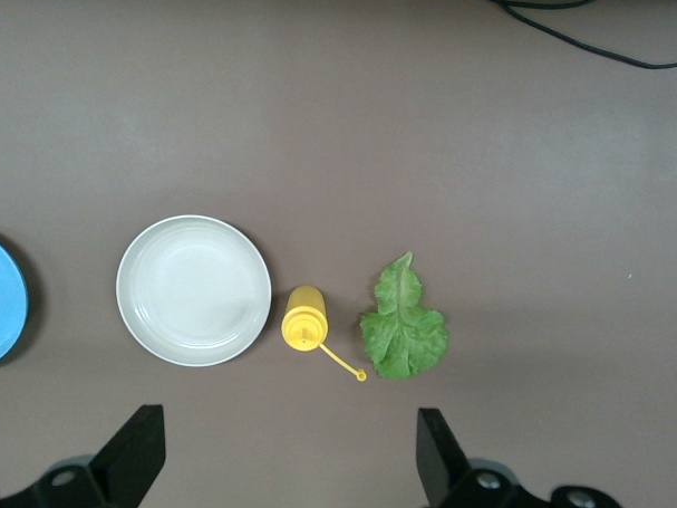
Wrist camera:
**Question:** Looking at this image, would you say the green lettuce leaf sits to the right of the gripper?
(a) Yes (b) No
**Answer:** a

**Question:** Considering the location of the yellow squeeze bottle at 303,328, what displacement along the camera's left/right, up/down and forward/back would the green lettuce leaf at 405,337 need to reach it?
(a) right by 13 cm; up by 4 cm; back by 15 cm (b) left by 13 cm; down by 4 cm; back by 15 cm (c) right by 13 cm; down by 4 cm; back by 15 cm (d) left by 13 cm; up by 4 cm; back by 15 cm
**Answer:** d

